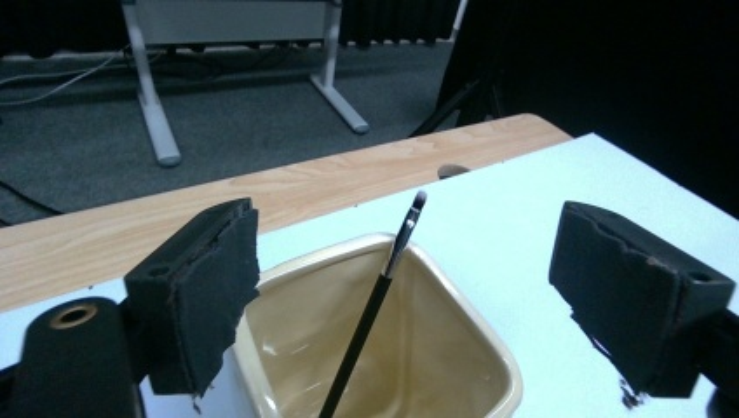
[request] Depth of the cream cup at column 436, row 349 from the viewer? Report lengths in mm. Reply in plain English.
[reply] The distance between the lens and the cream cup at column 436, row 349 is 162mm.
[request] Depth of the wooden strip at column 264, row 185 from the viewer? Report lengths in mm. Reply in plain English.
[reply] The distance between the lens and the wooden strip at column 264, row 185 is 367mm.
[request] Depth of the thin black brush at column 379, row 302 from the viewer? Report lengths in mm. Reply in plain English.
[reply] The distance between the lens and the thin black brush at column 379, row 302 is 159mm.
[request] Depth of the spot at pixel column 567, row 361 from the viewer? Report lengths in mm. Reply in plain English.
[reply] The distance between the lens and the spot at pixel column 567, row 361 is 259mm.
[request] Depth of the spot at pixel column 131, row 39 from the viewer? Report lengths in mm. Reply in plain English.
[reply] The distance between the lens and the spot at pixel column 131, row 39 is 1255mm.
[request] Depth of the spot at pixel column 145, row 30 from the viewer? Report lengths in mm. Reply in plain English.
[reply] The distance between the lens and the spot at pixel column 145, row 30 is 1307mm.
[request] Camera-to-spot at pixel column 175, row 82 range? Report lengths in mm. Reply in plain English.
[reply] The depth of the spot at pixel column 175, row 82 is 1643mm.
